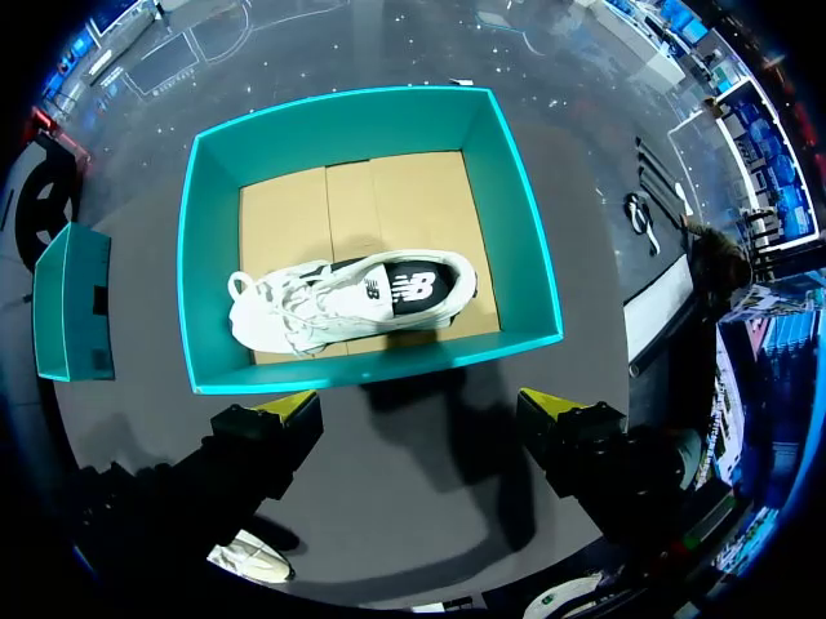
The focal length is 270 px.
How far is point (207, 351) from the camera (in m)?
0.223
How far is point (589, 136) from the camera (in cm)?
139.7
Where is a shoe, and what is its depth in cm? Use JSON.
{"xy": [347, 293], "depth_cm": 26.2}
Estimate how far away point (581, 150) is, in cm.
43.8
